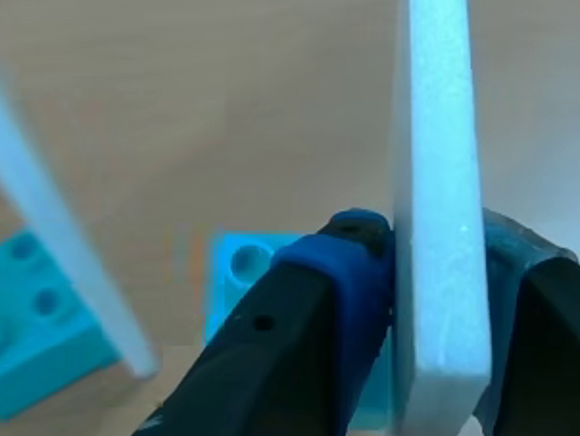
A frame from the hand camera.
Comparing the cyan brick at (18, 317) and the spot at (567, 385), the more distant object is the cyan brick at (18, 317).
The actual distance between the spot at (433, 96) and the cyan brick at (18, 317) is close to 107 mm.
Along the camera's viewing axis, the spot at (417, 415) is 108 mm out.
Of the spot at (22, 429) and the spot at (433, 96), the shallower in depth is the spot at (433, 96).
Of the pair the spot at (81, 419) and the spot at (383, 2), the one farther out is the spot at (383, 2).
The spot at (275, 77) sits 232 mm from the camera.
